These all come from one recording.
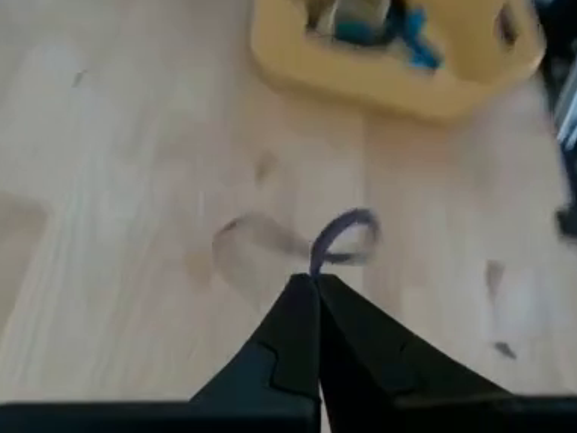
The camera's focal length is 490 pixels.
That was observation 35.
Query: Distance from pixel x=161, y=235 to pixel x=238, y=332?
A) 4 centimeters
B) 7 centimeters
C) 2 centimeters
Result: B) 7 centimeters
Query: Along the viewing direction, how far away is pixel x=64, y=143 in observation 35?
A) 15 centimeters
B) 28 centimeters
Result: B) 28 centimeters
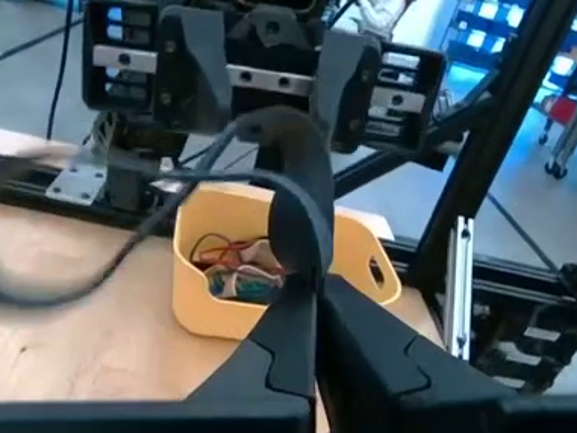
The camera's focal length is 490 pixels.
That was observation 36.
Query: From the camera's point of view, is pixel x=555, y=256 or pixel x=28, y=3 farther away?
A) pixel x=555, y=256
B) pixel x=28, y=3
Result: B) pixel x=28, y=3
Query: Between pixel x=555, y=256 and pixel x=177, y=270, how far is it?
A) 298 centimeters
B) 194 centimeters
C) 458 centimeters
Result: A) 298 centimeters
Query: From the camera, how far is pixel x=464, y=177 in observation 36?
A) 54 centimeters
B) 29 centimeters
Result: A) 54 centimeters
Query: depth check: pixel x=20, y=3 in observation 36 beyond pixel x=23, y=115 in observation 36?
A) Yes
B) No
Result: A) Yes
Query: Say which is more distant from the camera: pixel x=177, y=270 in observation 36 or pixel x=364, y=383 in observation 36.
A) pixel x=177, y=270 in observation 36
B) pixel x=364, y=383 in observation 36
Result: A) pixel x=177, y=270 in observation 36
